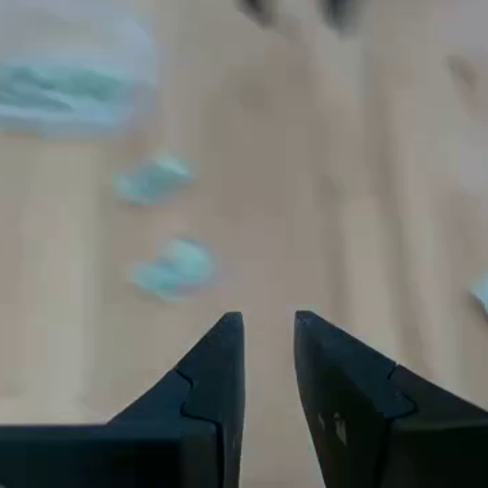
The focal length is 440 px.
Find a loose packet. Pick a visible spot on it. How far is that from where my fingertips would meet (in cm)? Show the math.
Where the fingertips would meet: pixel (265, 326), depth ≈ 11.0 cm
Loose packet: pixel (174, 266), depth ≈ 33.3 cm
Forward = object depth − fingertip depth = 33.3 − 11.0 = 22.3 cm
Right of the fingertips ≈ -4.8 cm
Down from the fingertips ≈ -0.6 cm
Total distance = √(forward² + right² + down²) = √(22.3² + (-4.8)² + (-0.6)²) = 22.8 cm
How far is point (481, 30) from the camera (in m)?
0.431
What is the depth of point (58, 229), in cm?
33.3
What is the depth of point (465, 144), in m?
0.394
